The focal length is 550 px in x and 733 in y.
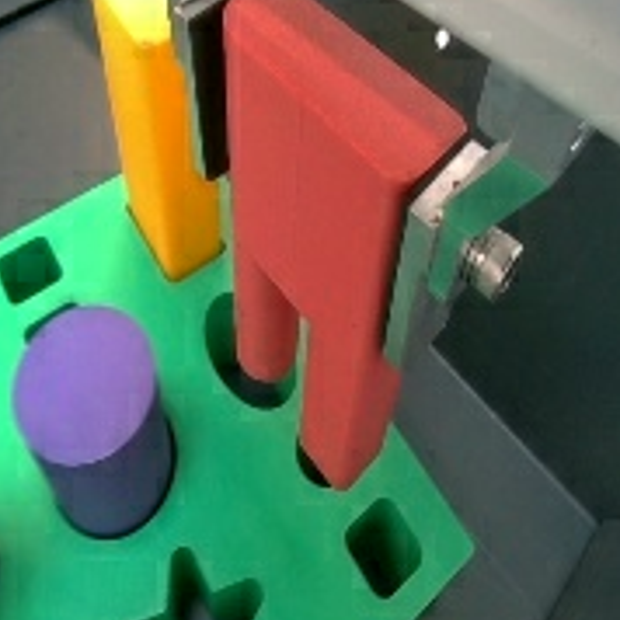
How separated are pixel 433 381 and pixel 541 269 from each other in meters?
0.078

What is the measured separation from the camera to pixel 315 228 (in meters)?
0.131

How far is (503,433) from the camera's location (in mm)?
312

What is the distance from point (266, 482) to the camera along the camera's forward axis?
232 millimetres

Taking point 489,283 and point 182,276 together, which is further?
point 182,276

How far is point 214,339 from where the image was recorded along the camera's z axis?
288mm

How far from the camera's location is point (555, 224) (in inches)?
10.56

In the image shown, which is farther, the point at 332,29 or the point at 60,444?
the point at 60,444

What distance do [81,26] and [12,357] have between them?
0.919 feet

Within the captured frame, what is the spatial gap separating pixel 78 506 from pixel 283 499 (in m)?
0.082

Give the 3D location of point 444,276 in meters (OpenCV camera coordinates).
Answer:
(0.026, -0.005, 0.109)

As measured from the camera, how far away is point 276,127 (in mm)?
128

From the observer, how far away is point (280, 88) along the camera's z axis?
0.122 meters

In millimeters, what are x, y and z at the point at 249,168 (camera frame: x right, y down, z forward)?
(-16, -28, 144)

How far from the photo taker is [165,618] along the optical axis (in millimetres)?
210

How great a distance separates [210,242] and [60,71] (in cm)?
23.0

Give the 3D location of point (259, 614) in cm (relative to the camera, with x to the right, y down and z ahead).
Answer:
(-2.0, 8.9, 20.7)

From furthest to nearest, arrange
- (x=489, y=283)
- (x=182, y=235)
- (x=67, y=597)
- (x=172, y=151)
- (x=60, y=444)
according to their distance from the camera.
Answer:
1. (x=182, y=235)
2. (x=172, y=151)
3. (x=67, y=597)
4. (x=60, y=444)
5. (x=489, y=283)

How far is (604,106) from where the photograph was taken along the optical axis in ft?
0.226

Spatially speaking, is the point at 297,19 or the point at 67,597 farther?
the point at 67,597

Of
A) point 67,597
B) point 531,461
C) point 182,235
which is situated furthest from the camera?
point 531,461

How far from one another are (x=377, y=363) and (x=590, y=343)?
17.7cm

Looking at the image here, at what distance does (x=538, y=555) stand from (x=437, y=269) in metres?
0.221
